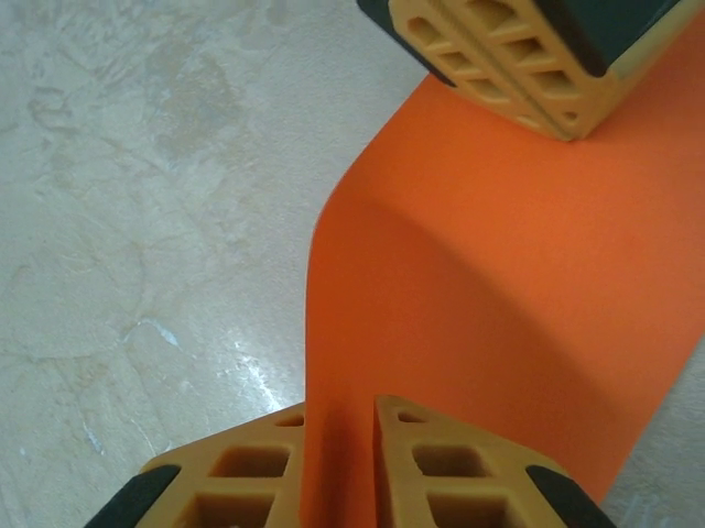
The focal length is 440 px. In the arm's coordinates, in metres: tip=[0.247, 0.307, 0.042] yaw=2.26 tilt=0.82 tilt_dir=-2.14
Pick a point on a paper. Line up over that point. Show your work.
Paper: pixel (474, 286)
Going straight down, the gripper lands at: (387, 412)
Gap right in the image ≈ 0.026 m
Gap up in the image ≈ 0.034 m
Image right, in the arm's axes = (cos(yaw), sin(yaw)) = (cos(2.26), sin(2.26)) = (-0.636, 0.772)
Image up, in the arm's axes = (-sin(yaw), cos(yaw)) = (-0.772, -0.636)
Move = gap right × image right + gap up × image up = 0.026 × (-0.636, 0.772) + 0.034 × (-0.772, -0.636) = (-0.043, -0.002) m
New position = tip + move = (0.247, 0.307) + (-0.043, -0.002) = (0.204, 0.305) m
Length of the move = √((-0.043)² + (-0.002)²) = 0.043 m
Already lined up (within 0.02 m)? 0.043 ≥ 0.02, so no
